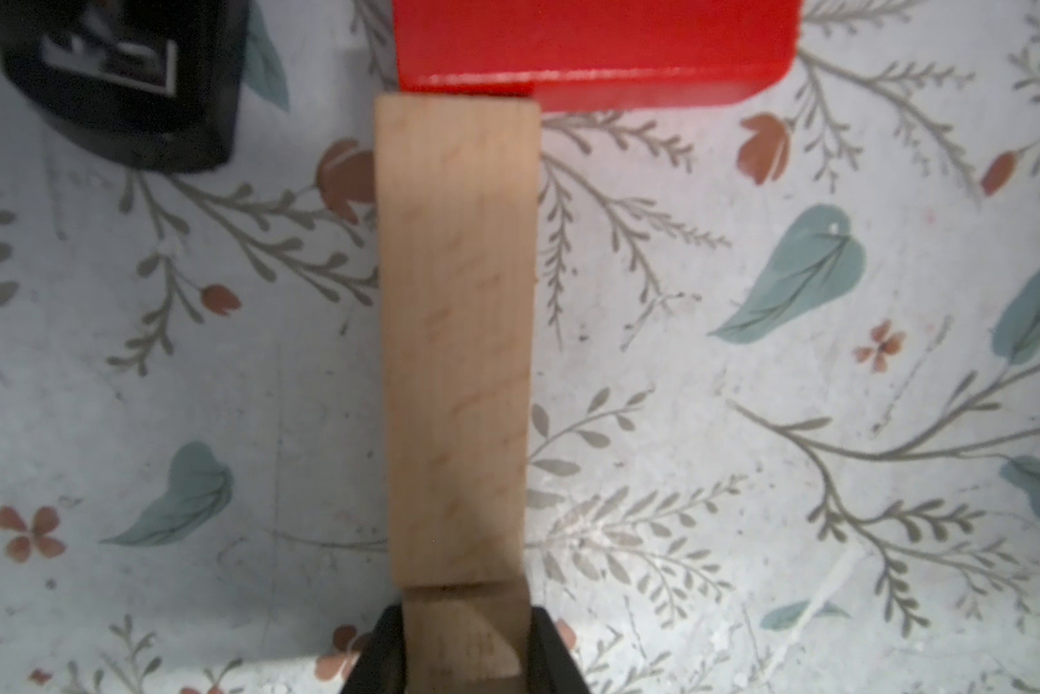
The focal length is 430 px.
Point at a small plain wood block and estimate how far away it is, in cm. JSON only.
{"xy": [458, 148], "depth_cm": 6.3}
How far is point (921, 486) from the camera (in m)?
0.103
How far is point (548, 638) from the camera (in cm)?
8.3
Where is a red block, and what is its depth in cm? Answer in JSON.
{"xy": [574, 52], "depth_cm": 6.1}
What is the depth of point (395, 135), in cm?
6.2
